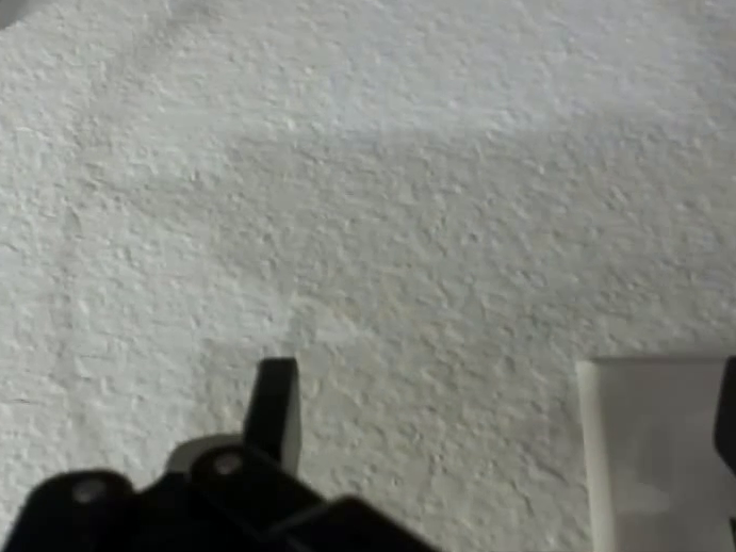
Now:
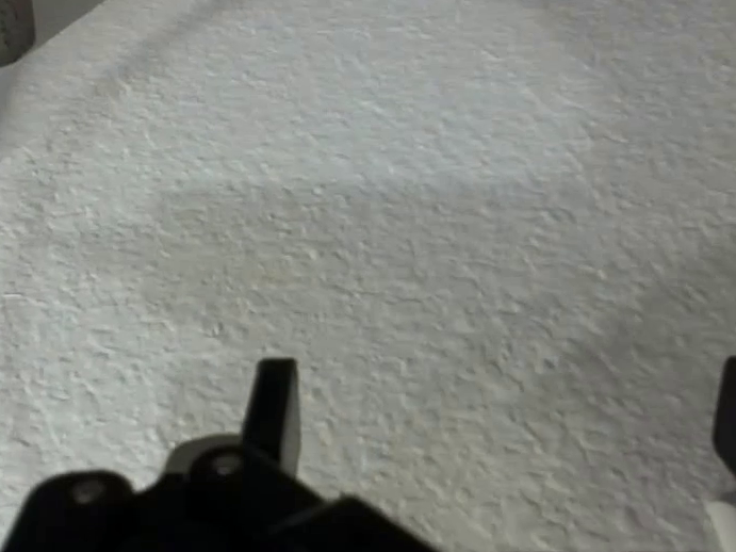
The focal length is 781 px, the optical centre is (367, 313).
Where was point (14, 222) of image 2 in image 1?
[36, 67]
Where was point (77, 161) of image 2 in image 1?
[101, 21]
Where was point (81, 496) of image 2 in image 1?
on the gripper
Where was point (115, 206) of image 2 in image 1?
[127, 63]
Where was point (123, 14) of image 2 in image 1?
out of view
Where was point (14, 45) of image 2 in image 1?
out of view
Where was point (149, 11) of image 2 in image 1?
out of view
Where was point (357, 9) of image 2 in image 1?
out of view
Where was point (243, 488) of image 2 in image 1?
on the gripper
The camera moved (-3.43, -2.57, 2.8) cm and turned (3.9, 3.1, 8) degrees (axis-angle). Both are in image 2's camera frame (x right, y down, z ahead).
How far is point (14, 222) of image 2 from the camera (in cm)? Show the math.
In image 1: (36, 67)
Lens distortion: small
Without the rotation = (36, 67) rotated by (-3.9, -3.1, -8) degrees = (-37, 170)
Disparity in y = 170 - 222 = -52 px
Pixels from centre = 170 - 313 = -143 px
Depth = (focal length * move down - pixels from centre * move ahead) / disparity = (781 * (-2.57) - (-143) * 2.8) / (-52) = (-2007.17 - (-400.4)) / (-52) = -1606.77 / (-52) = 30.9 cm
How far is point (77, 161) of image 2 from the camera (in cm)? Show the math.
In image 1: (101, 21)
Lens distortion: small
Without the rotation = (101, 21) rotated by (-3.9, -3.1, -8) degrees = (25, 117)
Disparity in x = 25 - 77 = -52 px
Pixels from centre = 25 - 367 = -342 px
Depth = (focal length * move right - pixels from centre * move ahead) / disparity = (781 * (-3.43) - (-342) * 2.8) / (-52) = (-2678.83 - (-957.6)) / (-52) = -1721.23 / (-52) = 33.1 cm
